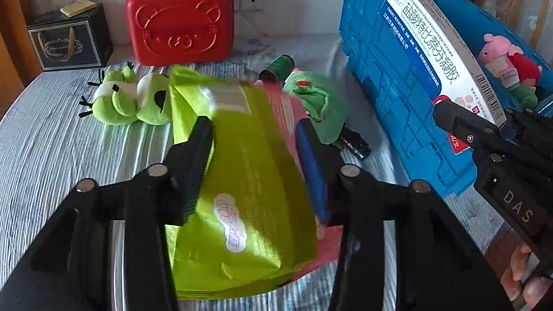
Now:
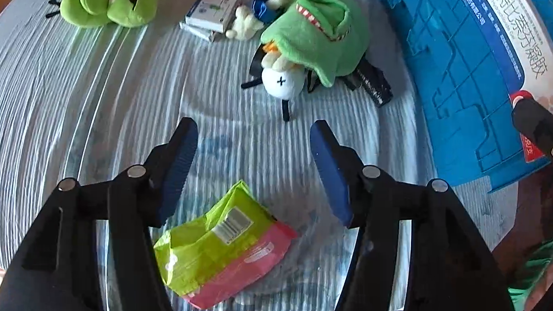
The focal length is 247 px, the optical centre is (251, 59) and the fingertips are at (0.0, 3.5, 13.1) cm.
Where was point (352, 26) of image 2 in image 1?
[332, 105]
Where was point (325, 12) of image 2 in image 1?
[311, 100]
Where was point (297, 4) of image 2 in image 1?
[288, 96]
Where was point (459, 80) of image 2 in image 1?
[415, 129]
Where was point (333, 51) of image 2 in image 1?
[320, 128]
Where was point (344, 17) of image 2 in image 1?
[325, 101]
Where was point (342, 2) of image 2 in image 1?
[323, 89]
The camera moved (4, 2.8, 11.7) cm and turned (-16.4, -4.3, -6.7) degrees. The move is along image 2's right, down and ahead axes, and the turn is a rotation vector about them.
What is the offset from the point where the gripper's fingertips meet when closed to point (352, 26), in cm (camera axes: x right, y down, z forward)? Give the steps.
In image 1: (332, 105)
Lens distortion: too large to triangulate
Depth by eye ≈ 30.3 cm
Right of the camera ≈ 13.3 cm
Down from the camera ≈ -4.3 cm
Offset = (right, down, depth) − fingertips = (13.3, -4.3, 30.3) − (0.0, 3.5, 13.1) = (13.3, -7.8, 17.2) cm
Would the fingertips close on that exact spot? no
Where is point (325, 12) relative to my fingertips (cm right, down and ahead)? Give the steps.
In image 1: (311, 100)
Lens distortion: too large to triangulate
Depth by eye ≈ 29.8 cm
Right of the camera ≈ 9.4 cm
Down from the camera ≈ -6.0 cm
Offset = (right, down, depth) − fingertips = (9.4, -6.0, 29.8) − (0.0, 3.5, 13.1) = (9.4, -9.5, 16.7) cm
Would the fingertips close on that exact spot? no
